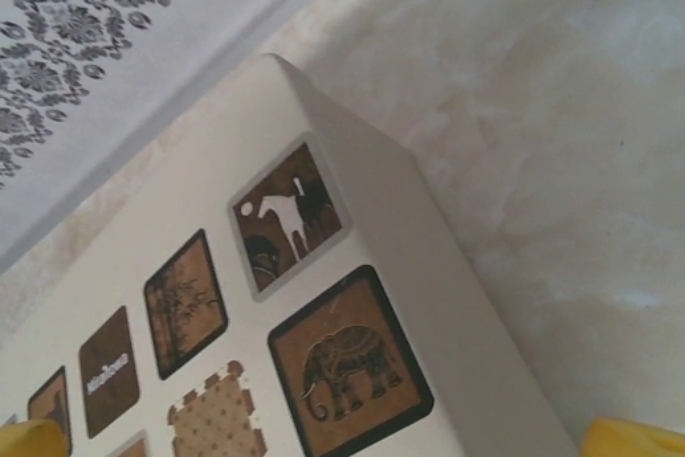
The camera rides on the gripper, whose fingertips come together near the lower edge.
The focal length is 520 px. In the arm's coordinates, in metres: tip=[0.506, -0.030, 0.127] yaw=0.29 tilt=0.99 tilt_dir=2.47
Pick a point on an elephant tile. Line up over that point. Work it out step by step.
Elephant tile: pixel (350, 367)
Where the gripper would land: (410, 440)
Gap right in the picture ~ -0.016 m
Gap up in the picture ~ 0.017 m
Picture right, in the arm's axes = (cos(yaw), sin(yaw)) = (cos(0.29), sin(0.29)) = (0.958, 0.286)
Picture up, in the arm's axes = (-sin(yaw), cos(yaw)) = (-0.286, 0.958)
Move = gap right * picture right + gap up * picture up = -0.016 * (0.958, 0.286) + 0.017 * (-0.286, 0.958) = (-0.020, 0.012) m
Target = tip + move = (0.506, -0.030) + (-0.020, 0.012) = (0.486, -0.018) m
Distance to move = sqrt((-0.020)**2 + 0.012**2) = 0.023 m
Already lined up (within 0.02 m)? 0.023 >= 0.02, so no
